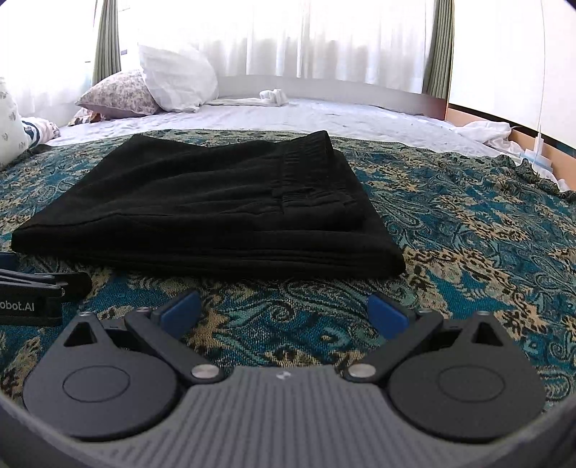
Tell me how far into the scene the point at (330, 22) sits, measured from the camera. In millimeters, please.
About 1249 mm
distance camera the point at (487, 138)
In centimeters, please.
About 75.8 cm
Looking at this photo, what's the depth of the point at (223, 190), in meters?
About 0.229 m
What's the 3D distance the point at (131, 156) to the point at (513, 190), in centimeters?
About 60.0 cm
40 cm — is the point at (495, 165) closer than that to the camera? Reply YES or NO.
NO
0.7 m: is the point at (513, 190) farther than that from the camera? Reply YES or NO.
NO
